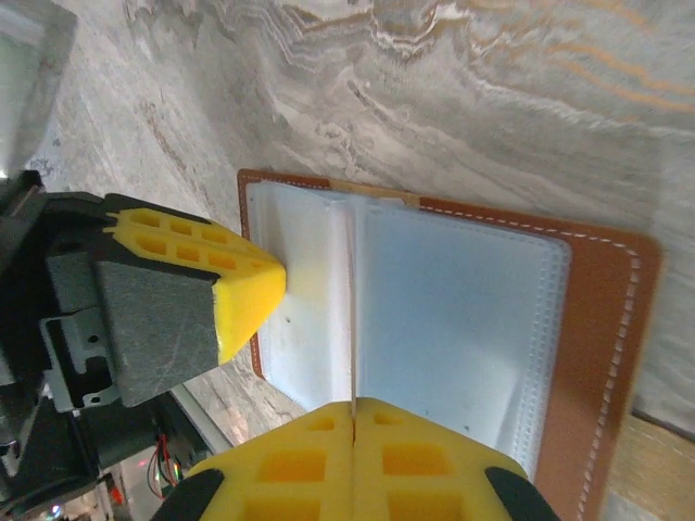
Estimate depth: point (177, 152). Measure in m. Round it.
0.25 m
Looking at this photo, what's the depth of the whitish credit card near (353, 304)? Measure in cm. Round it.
15 cm
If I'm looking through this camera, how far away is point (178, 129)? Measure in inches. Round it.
9 in
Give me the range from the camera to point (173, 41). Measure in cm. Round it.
22 cm
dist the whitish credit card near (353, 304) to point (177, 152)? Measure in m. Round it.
0.16 m
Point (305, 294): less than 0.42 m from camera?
Yes
